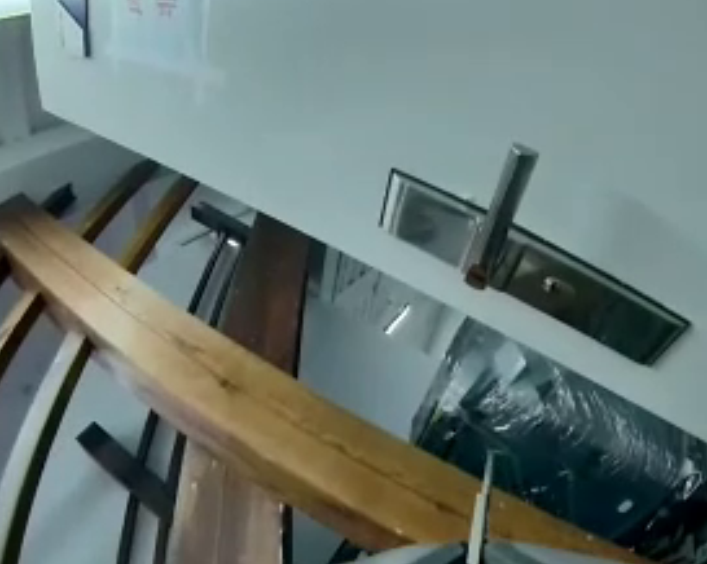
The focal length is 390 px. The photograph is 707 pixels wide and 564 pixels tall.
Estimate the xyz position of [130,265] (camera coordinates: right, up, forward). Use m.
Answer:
(-0.577, 0.056, 1.022)

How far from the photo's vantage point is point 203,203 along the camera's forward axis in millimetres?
3981

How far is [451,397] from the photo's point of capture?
1.026 metres

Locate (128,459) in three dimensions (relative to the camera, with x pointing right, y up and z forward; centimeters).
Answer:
(-123.7, -86.4, 192.1)

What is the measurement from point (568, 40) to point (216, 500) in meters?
0.832

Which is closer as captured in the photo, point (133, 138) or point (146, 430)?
point (133, 138)

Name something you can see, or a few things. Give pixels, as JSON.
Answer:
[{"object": "key", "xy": [480, 510]}]

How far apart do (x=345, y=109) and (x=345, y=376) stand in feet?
9.226

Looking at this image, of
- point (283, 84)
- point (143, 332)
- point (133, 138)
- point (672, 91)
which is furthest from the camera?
point (143, 332)

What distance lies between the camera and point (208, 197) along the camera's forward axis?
4049 millimetres

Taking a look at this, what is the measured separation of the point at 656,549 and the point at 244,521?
50.02 inches

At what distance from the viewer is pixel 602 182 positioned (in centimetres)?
29.5

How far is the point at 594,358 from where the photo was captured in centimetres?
37.7

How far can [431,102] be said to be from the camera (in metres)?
0.356

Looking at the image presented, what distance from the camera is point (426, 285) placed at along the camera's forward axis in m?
0.468

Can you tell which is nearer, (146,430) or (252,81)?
(252,81)

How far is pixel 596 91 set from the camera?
265 mm

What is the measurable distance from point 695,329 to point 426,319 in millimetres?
3427
